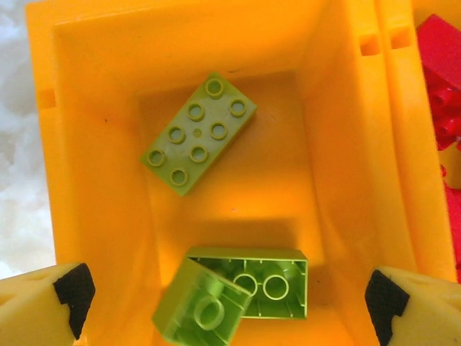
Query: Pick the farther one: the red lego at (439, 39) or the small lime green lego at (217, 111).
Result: The small lime green lego is farther.
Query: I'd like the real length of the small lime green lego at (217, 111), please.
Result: 0.062 m.
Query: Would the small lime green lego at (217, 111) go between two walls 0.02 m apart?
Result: no
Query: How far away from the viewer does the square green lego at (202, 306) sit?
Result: 0.124 m.
